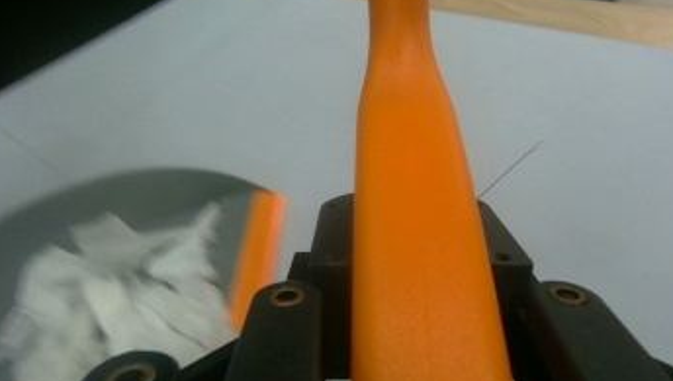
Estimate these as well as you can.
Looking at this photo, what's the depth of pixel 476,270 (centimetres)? I'd say 7.1 centimetres.
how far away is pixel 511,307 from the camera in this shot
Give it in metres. The depth is 0.078 metres.
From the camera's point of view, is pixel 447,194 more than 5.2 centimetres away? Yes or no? Yes
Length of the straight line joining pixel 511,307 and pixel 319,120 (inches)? Looks like 9.3 inches.
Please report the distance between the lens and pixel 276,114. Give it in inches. 12.3 inches, roughly.
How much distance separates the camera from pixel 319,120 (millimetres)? Maybe 298 millimetres.
